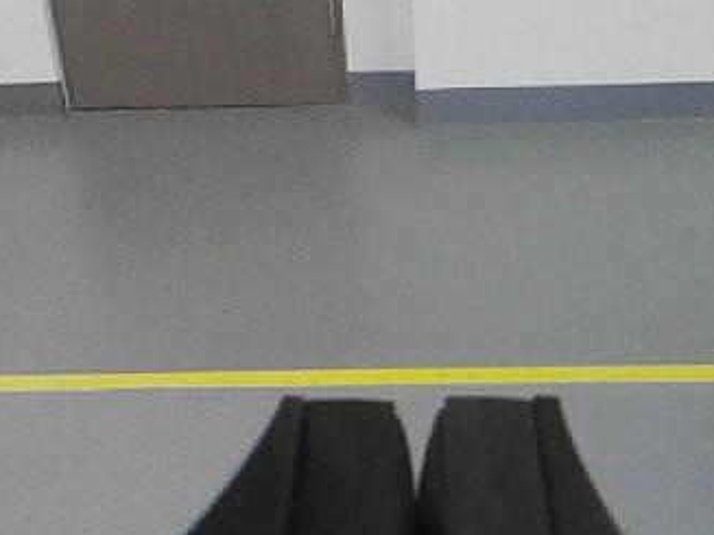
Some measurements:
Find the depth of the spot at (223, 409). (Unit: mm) 1851 mm
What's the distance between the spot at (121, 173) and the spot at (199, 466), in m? 1.434 m
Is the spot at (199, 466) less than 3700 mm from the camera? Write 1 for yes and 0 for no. 1
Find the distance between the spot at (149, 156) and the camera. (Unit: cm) 308.8 cm
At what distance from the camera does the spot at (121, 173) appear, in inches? 116.8 in
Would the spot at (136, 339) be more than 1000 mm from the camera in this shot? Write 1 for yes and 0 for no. 1
